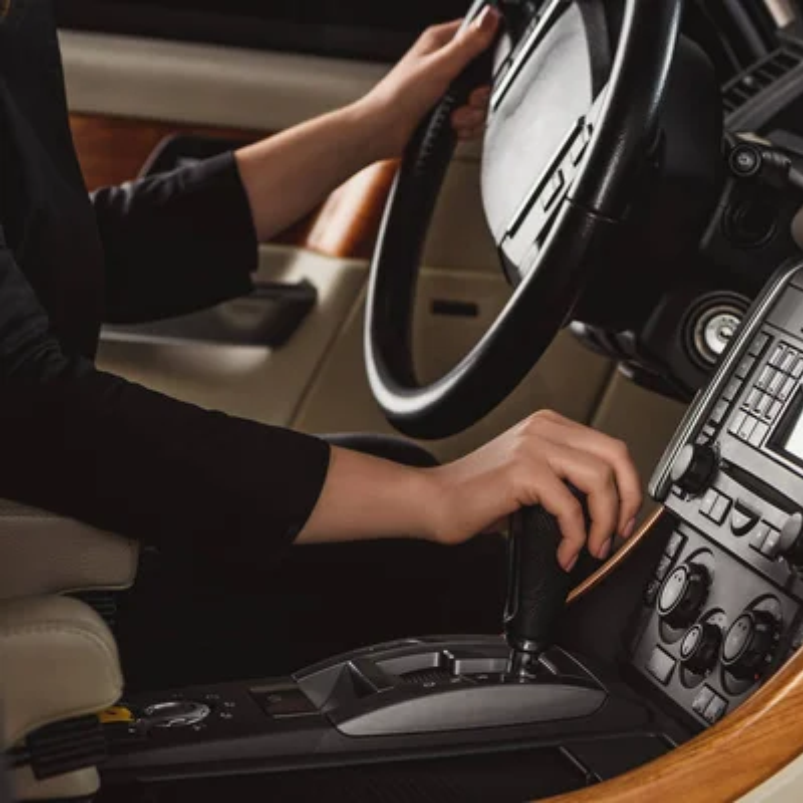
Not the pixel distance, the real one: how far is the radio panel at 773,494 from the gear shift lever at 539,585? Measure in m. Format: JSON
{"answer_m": 0.15}
